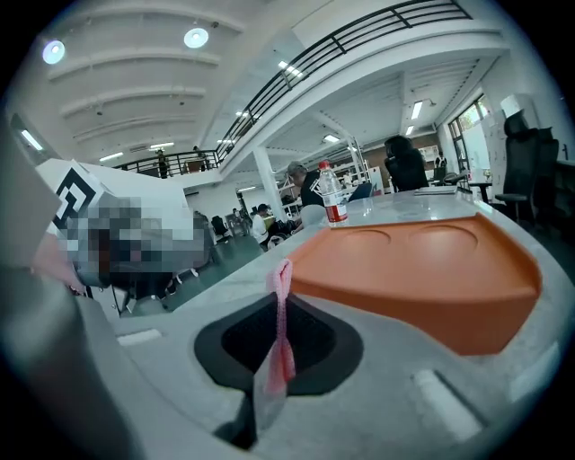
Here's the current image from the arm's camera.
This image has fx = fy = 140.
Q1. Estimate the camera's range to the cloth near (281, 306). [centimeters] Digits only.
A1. 9.6

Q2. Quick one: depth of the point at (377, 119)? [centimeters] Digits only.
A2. 287.6

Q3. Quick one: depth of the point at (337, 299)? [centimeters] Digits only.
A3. 10.8

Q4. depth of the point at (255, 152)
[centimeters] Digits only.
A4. 317.9

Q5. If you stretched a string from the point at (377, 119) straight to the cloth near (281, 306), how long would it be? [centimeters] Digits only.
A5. 505.2

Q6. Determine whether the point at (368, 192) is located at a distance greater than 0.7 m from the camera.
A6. yes

